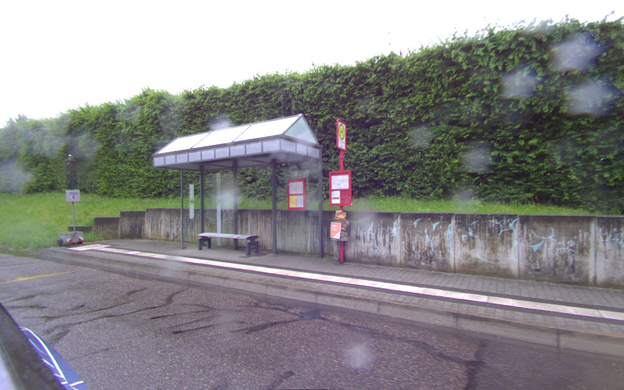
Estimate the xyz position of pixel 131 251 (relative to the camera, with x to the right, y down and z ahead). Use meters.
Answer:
(-5.01, 1.60, 9.24)

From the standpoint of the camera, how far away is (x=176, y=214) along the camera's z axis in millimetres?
10829

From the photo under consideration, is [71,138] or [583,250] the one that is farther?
[71,138]

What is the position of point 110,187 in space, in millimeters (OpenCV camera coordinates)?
(-9310, -305, 15344)

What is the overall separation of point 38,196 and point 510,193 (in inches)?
835

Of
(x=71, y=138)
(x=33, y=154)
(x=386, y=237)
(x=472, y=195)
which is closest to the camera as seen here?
(x=386, y=237)

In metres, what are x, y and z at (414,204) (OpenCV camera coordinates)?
(2.47, 0.23, 7.46)

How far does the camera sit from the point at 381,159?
900cm

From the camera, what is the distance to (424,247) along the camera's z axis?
20.3 feet

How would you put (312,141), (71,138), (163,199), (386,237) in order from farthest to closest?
(71,138) > (163,199) > (312,141) > (386,237)

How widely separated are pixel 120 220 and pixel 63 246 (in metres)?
1.85

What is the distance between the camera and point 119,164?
14753 millimetres

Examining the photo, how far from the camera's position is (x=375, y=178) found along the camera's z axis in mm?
9123

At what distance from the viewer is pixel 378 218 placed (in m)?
6.68

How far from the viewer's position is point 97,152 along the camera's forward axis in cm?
1532

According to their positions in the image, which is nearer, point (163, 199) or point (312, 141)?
point (312, 141)

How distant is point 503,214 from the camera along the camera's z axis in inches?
219

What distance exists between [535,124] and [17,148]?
2569 centimetres

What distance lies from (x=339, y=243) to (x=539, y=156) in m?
4.82

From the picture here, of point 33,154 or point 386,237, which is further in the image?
point 33,154

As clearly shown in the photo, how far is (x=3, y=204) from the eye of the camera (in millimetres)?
18707

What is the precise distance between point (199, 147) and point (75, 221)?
28.1 ft

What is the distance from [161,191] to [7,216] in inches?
347
